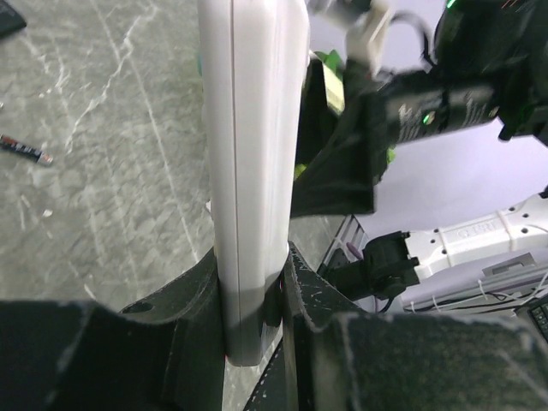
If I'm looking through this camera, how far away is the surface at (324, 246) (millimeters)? around 649 mm
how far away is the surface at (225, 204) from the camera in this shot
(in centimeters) around 7.8 cm
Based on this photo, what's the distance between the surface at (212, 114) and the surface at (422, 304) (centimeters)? around 88.9 cm
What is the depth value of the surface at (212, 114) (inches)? around 2.6 in
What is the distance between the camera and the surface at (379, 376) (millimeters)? around 32 mm
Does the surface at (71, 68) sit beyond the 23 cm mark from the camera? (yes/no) yes
